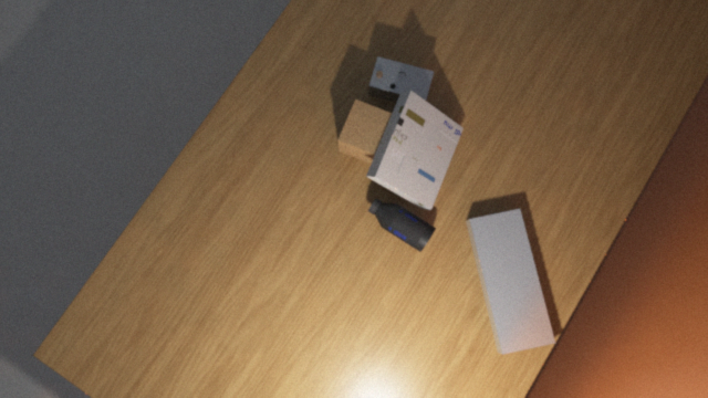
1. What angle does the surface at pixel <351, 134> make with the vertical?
90 deg
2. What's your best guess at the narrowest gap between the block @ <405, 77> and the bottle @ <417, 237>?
204 millimeters
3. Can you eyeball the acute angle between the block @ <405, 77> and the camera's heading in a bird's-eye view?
74 deg
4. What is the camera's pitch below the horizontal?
80 deg
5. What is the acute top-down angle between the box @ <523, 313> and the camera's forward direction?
11 deg
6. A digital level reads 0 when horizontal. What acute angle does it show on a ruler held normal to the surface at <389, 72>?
90 deg
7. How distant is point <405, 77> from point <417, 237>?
311 millimeters
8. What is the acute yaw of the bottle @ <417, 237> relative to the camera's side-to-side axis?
33 deg
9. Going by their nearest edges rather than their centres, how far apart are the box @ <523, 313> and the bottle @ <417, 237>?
65 millimeters
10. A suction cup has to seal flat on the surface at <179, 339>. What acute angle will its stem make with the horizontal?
90 deg
